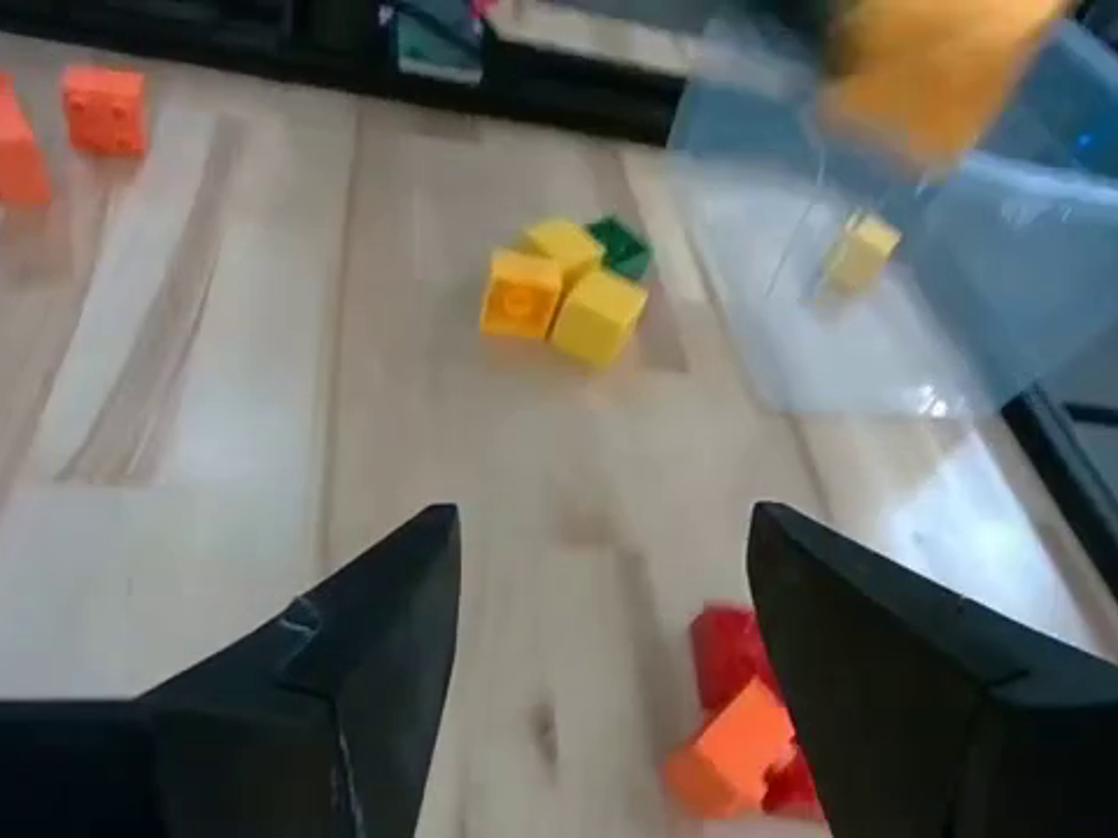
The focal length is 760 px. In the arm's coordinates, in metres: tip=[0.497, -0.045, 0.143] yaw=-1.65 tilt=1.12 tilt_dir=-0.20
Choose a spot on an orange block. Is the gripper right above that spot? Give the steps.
Orange block: pixel (101, 91)
Spot straight below the gripper: (461, 828)
Error right in the image ≈ -0.195 m
Error up in the image ≈ 0.278 m
Image right, in the arm's axes = (cos(yaw), sin(yaw)) = (cos(-1.65), sin(-1.65)) = (-0.079, -0.997)
Image up, in the arm's axes = (-sin(yaw), cos(yaw)) = (0.997, -0.079)
Move = error right × image right + error up × image up = -0.195 × (-0.079, -0.997) + 0.278 × (0.997, -0.079) = (0.293, 0.172) m
New position = tip + move = (0.497, -0.045) + (0.293, 0.172) = (0.790, 0.127) m
Length of the move = √(0.293² + 0.172²) = 0.340 m
Lined up (within 0.02 m)? 0.340 ≥ 0.02, so no
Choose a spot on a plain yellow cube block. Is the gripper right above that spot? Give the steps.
Plain yellow cube block: pixel (562, 240)
Spot straight below the gripper: (461, 828)
Error right in the image ≈ 0.022 m
Error up in the image ≈ 0.243 m
Image right, in the arm's axes = (cos(yaw), sin(yaw)) = (cos(-1.65), sin(-1.65)) = (-0.079, -0.997)
Image up, in the arm's axes = (-sin(yaw), cos(yaw)) = (0.997, -0.079)
Move = error right × image right + error up × image up = 0.022 × (-0.079, -0.997) + 0.243 × (0.997, -0.079) = (0.241, -0.041) m
New position = tip + move = (0.497, -0.045) + (0.241, -0.041) = (0.738, -0.086) m
Length of the move = √(0.241² + (-0.041)²) = 0.244 m
Lined up (within 0.02 m)? 0.244 ≥ 0.02, so no
